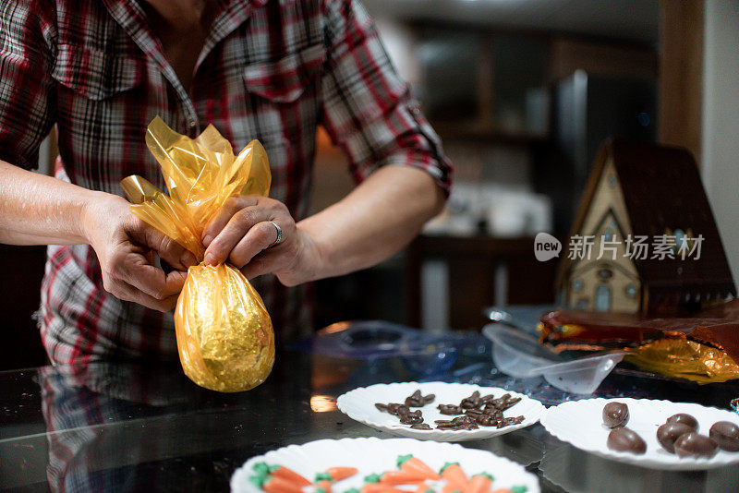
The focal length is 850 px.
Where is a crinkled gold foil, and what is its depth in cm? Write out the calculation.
Pixel: (208, 290)
Endpoints: (186, 137), (232, 391)
Apparent size = √((232 − 186)² + (391 − 137)²) = 258 px
Actual size ≈ 26.0 cm
Distance from the camera = focal length × actual size ÷ apparent size = 850 × 26.0 ÷ 258 = 85.7 cm
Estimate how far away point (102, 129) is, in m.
1.107
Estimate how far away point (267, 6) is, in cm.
116.8
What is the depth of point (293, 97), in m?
1.191
